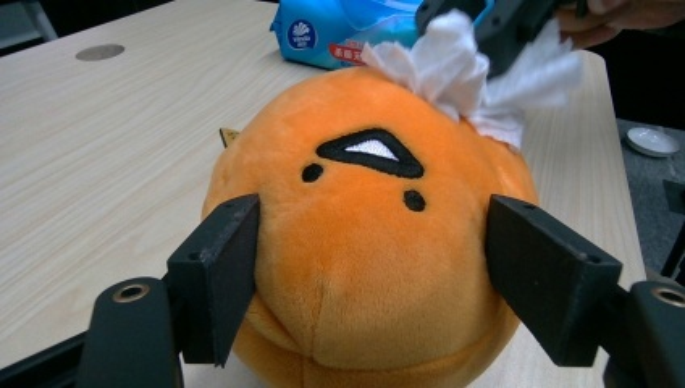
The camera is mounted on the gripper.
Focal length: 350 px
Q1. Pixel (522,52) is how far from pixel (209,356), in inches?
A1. Approximately 6.1 in.

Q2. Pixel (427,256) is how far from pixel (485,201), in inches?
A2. Approximately 1.1 in.

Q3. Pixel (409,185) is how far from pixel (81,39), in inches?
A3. Approximately 19.8 in.

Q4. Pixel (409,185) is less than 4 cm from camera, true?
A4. No.

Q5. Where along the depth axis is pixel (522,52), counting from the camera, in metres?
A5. Approximately 0.143 m.

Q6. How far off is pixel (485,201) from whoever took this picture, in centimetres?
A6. Approximately 9.3 cm.

